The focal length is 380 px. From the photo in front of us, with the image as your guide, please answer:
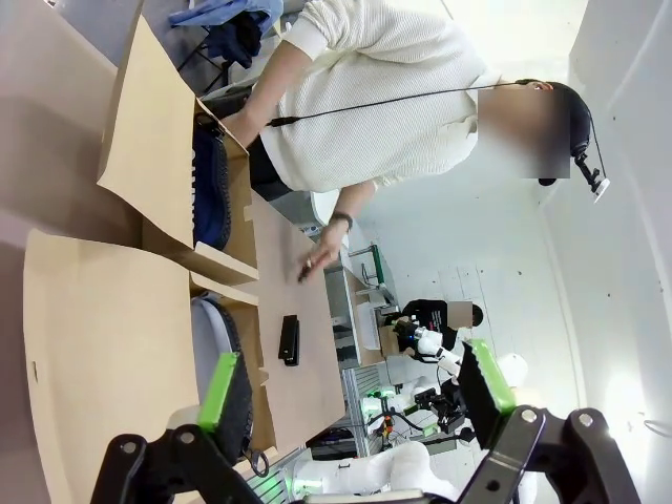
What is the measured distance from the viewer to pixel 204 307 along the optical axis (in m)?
0.460

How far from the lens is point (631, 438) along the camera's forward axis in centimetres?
199.1

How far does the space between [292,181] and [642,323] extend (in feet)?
8.784

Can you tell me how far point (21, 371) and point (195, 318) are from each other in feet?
0.782

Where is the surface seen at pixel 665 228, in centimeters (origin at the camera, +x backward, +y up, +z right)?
(-179.7, 18.9, 213.1)

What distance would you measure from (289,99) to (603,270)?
2973 mm

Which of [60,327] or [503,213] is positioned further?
[503,213]

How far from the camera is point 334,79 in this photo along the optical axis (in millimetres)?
805

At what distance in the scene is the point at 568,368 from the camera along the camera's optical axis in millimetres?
3075

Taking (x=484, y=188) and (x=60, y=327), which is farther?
(x=484, y=188)

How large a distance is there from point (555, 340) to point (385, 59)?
341.4 centimetres

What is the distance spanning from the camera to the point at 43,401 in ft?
0.654

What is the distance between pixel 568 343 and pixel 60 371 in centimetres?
391.2

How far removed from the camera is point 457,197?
12.693ft

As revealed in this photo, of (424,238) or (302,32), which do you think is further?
(424,238)

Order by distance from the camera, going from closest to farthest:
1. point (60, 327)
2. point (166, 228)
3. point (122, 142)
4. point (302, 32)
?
point (60, 327)
point (122, 142)
point (166, 228)
point (302, 32)

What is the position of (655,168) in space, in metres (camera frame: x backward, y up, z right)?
(-1.803, 0.580, 2.084)

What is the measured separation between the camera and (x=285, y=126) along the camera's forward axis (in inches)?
34.38

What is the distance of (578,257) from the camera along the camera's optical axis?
9.921 feet

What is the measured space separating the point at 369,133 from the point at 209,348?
2.029 ft

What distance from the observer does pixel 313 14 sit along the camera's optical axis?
0.657 meters

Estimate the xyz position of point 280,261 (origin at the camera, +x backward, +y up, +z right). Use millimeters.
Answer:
(-944, -11, -137)

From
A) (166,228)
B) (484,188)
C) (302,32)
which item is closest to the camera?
(166,228)
